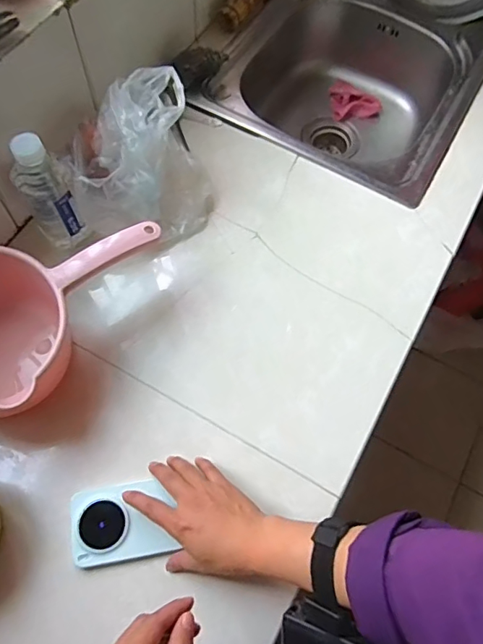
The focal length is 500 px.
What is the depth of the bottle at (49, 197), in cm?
55.5
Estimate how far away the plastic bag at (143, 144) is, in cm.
59.6
